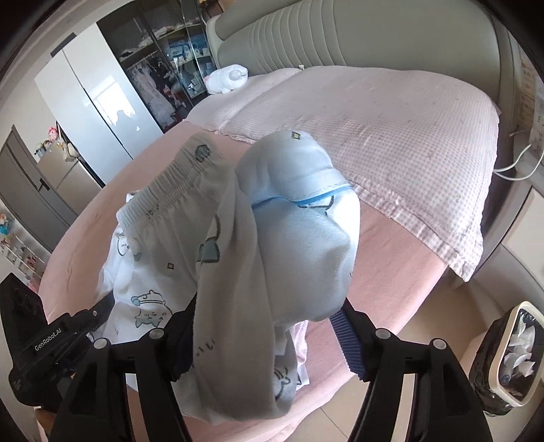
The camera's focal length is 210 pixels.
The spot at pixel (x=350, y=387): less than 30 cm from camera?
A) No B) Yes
A
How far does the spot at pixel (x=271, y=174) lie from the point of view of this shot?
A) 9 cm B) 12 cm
A
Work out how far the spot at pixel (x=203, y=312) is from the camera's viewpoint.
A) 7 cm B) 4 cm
A
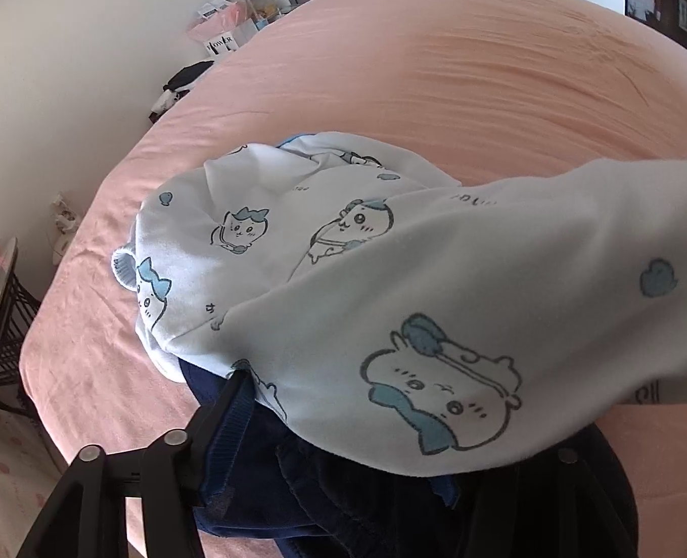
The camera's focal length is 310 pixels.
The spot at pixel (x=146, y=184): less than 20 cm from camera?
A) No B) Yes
A
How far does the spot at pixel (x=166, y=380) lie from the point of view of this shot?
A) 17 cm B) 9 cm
A
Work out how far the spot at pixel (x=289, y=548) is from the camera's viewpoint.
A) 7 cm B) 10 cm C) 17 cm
B
